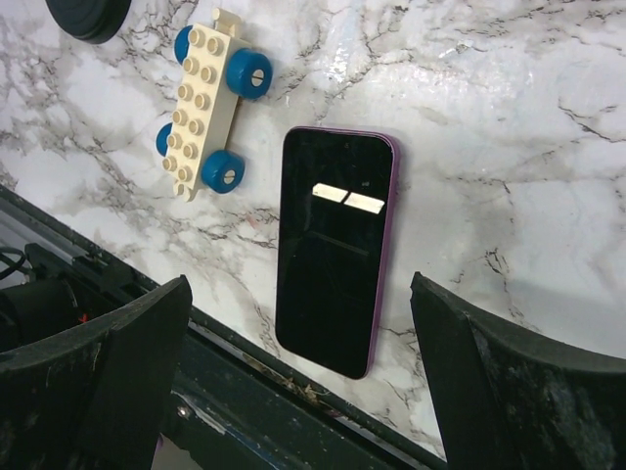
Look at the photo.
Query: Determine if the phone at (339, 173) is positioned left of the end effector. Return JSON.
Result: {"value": false}
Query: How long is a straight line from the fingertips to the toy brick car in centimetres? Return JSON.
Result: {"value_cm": 14.4}
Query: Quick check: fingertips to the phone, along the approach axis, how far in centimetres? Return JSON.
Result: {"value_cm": 8.1}
